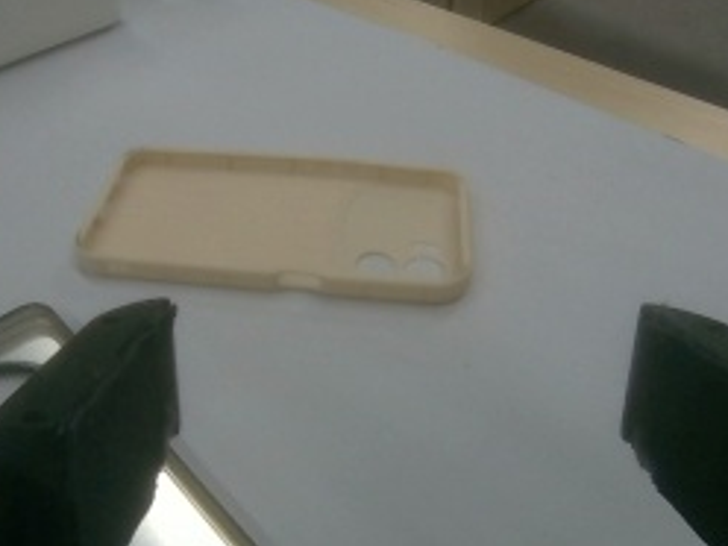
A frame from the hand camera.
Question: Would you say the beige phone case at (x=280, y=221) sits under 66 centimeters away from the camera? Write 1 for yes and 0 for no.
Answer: 1

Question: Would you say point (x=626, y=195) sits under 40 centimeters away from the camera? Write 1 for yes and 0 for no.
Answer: 1

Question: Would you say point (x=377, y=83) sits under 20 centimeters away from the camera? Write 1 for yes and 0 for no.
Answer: 0

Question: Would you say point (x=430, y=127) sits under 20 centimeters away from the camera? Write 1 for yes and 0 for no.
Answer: 0

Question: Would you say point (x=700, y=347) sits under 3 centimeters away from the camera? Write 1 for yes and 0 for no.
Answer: 0

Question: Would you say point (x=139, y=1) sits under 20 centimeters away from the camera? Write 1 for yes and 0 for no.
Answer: 0

